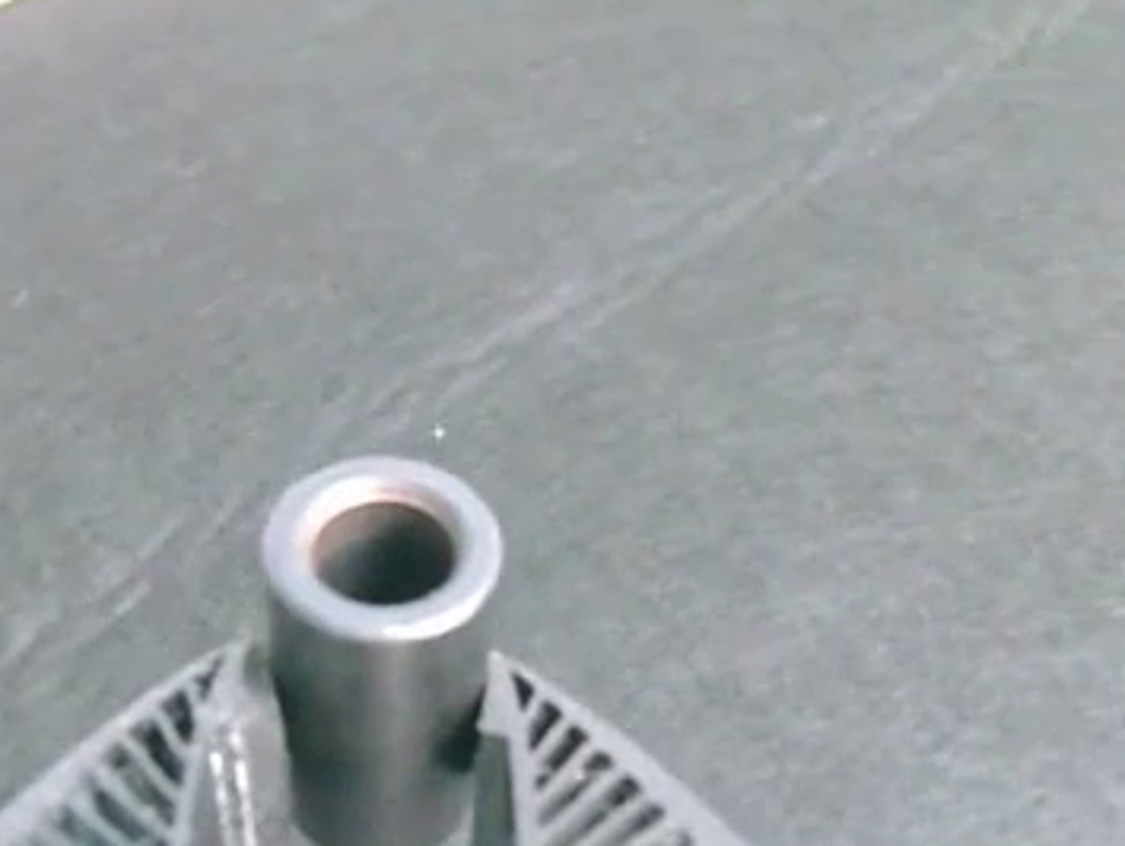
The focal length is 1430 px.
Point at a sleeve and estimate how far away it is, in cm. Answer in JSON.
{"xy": [382, 634], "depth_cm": 10.9}
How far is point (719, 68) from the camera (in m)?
0.375
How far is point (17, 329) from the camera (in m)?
0.329
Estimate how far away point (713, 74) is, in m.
0.373
